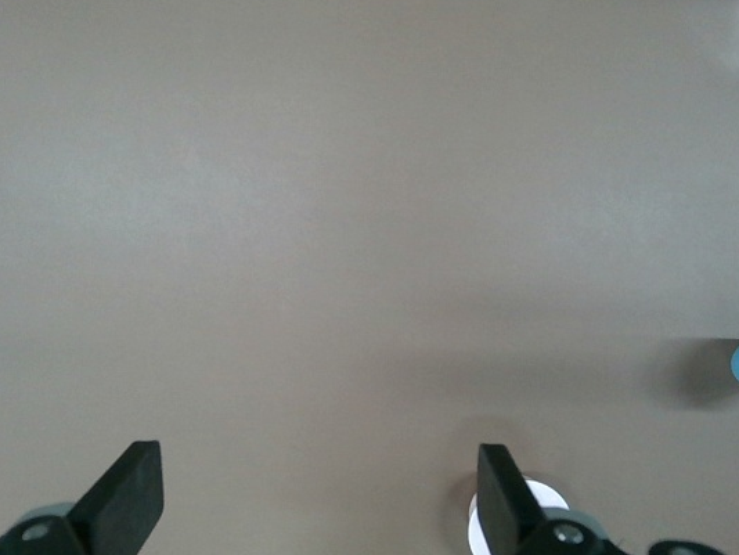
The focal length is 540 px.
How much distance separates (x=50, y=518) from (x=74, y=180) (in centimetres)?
58.6

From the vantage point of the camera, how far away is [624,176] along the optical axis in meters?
0.63

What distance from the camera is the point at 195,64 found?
1.966 feet

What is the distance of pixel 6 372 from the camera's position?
24.04 inches

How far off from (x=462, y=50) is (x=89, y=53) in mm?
425

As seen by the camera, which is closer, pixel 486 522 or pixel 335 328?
pixel 486 522

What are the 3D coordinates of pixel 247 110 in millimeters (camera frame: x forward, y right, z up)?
(605, -140, 191)

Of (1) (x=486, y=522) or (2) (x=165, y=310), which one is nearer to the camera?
(1) (x=486, y=522)

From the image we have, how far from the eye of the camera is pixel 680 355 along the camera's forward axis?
64.8 centimetres

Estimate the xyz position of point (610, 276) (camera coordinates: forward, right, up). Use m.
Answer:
(0.638, 0.284, 0.002)

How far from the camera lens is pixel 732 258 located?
2.112 ft

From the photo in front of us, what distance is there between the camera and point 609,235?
63.5 centimetres

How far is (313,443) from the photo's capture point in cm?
63.3

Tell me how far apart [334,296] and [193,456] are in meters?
0.25

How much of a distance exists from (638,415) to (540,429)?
12.0 cm

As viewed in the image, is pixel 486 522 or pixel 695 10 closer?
pixel 486 522

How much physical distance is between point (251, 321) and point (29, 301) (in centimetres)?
25.8

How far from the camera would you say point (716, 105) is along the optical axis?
0.63 m

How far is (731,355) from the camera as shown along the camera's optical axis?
0.65 metres

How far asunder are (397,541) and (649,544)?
0.31 metres

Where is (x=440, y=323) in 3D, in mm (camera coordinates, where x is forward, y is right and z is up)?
(631, 83, -53)
